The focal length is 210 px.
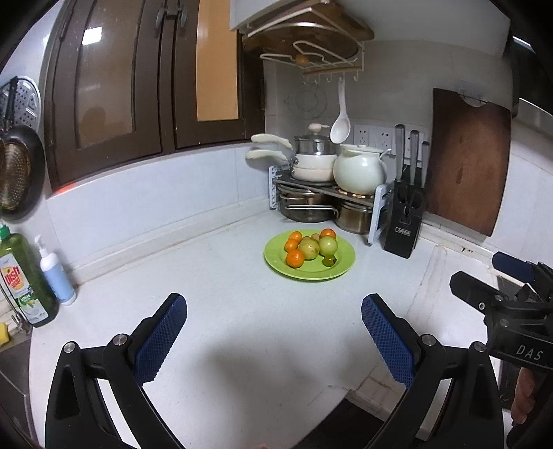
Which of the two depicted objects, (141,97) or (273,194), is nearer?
(141,97)

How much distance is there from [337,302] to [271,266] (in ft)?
0.579

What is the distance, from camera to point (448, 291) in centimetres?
35.6

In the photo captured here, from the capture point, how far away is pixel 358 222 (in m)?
0.601

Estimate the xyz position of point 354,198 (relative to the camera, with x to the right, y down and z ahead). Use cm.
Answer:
(21.2, -9.3, 53.1)

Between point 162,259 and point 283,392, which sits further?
point 162,259

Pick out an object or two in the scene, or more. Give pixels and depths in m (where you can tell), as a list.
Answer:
- pot rack (316, 186): 0.623 m
- wooden cutting board (467, 162)
- white pot (359, 169): 0.494 m
- green plate (277, 264): 0.464 m
- black knife block (404, 221): 0.471 m

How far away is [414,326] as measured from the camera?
0.972 ft

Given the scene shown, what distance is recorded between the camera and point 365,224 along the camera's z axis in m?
0.597

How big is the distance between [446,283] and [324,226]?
0.414 metres

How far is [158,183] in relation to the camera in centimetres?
50.3

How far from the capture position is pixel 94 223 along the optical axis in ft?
1.324

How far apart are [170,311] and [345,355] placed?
0.283m

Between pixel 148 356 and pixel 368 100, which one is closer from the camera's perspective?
pixel 148 356

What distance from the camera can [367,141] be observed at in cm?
62.9

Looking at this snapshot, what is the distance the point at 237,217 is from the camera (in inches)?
27.85

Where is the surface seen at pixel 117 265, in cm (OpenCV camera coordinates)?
(-42.8, 8.6, 46.3)

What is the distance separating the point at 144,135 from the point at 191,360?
0.570m
